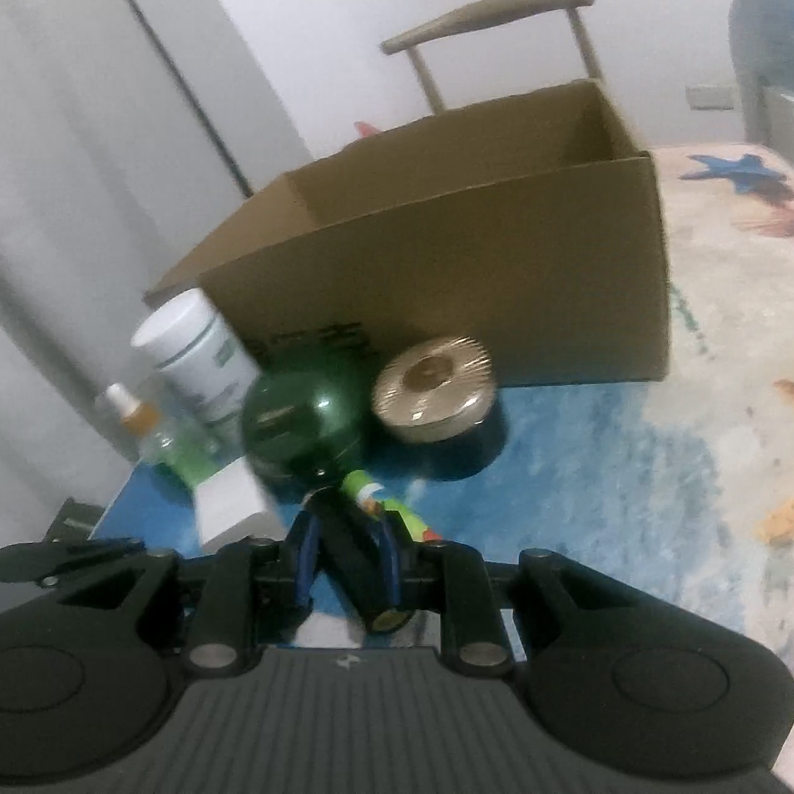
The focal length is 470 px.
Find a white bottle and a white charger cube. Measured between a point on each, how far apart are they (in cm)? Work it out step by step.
White bottle: pixel (193, 349), depth ≈ 25.0 cm
White charger cube: pixel (234, 507), depth ≈ 23.7 cm
Offset in the image plane ≈ 9.0 cm
Depth offset = 25.0 − 23.7 = 1.3 cm
Distance = √(offset in the image plane² + depth offset²) = √(9.0² + 1.3²) = 9.1 cm
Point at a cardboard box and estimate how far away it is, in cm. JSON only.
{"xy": [509, 222], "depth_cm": 17.0}
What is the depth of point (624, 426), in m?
0.19
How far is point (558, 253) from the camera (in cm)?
17.1
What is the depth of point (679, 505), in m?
0.15
